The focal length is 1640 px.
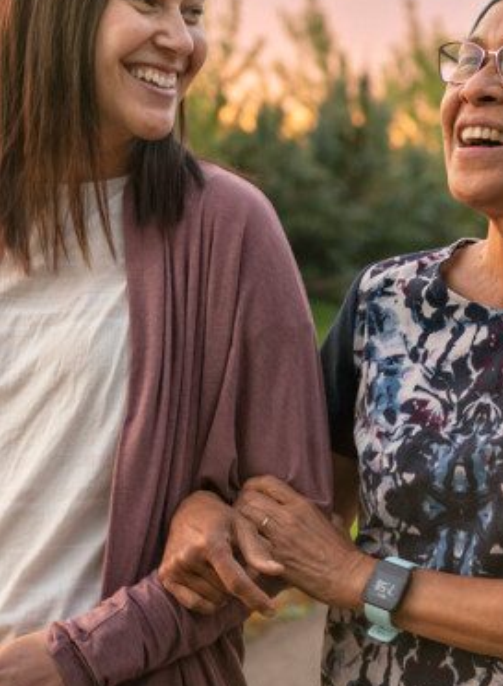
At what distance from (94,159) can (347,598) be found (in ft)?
2.45

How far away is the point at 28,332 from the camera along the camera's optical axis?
2.41m

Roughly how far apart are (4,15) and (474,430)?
3.06ft

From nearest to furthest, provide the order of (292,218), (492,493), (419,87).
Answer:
1. (492,493)
2. (292,218)
3. (419,87)

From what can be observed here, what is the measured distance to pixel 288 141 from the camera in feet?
70.9

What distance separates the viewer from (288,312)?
2.37 metres

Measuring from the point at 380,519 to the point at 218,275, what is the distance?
1.41 feet

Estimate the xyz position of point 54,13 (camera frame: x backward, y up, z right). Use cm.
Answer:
(-239, 48, -29)

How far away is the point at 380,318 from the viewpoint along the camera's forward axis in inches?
98.9

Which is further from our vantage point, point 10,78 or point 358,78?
point 358,78

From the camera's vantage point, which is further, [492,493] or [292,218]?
[292,218]

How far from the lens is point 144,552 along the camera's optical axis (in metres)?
2.33

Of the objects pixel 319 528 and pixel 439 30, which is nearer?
pixel 319 528

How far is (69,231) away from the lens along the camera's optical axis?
2452 mm

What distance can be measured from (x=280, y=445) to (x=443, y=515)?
0.25 metres

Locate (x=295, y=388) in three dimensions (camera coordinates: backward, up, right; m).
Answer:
(-2.34, -0.06, 0.06)

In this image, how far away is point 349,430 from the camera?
2.59 meters

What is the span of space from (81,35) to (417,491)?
2.69 ft

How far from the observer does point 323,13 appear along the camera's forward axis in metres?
34.1

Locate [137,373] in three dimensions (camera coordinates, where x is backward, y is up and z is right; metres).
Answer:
(-2.33, -0.04, -0.16)

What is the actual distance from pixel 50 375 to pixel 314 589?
1.60ft

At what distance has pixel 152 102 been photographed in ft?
7.85

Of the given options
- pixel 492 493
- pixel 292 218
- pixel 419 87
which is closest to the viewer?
pixel 492 493
